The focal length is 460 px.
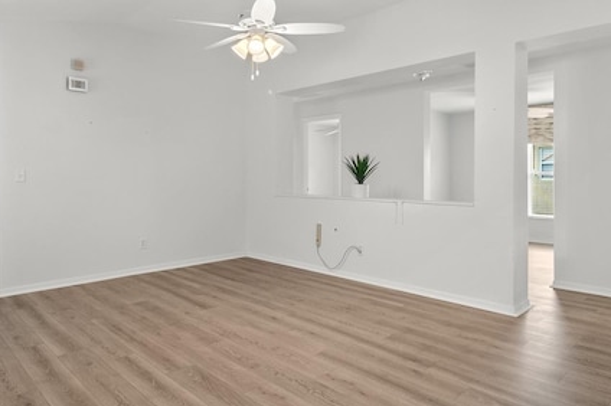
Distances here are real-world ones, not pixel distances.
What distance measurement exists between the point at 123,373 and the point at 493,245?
2988mm

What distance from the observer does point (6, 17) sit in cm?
434

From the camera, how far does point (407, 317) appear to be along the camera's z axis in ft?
12.2

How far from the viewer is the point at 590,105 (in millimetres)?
4617

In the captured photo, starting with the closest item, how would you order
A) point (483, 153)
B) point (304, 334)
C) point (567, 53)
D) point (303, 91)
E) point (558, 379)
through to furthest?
point (558, 379) < point (304, 334) < point (483, 153) < point (567, 53) < point (303, 91)

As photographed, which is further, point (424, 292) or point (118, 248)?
point (118, 248)

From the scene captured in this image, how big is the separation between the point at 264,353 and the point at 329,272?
2.40 m

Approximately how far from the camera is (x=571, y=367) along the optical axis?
2.78 meters

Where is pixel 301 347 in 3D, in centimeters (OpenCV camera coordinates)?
(-3, 97, 310)

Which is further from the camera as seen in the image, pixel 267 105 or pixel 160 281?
pixel 267 105

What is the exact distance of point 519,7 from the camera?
3658 millimetres

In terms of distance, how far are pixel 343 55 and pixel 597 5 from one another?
95.1 inches

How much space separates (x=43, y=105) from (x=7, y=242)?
1411mm

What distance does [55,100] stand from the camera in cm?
468

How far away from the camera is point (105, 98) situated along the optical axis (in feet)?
16.5

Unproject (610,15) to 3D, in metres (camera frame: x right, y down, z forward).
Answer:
(2.15, -1.33, 3.23)

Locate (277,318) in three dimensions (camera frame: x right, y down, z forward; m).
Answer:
(-0.23, 0.93, 3.71)

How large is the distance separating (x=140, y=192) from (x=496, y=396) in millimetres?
4300

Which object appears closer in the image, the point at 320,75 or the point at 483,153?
the point at 483,153

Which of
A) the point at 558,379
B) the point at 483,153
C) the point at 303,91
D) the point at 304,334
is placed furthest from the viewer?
the point at 303,91

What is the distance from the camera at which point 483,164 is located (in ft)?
13.0

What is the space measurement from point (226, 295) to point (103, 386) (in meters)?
1.91

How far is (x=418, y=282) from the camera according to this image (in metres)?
4.47
